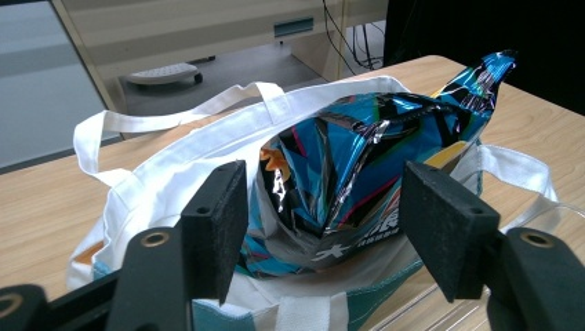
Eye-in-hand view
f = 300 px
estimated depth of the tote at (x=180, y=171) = 0.29 meters
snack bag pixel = (x=351, y=179)
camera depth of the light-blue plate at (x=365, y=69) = no light-blue plate in view
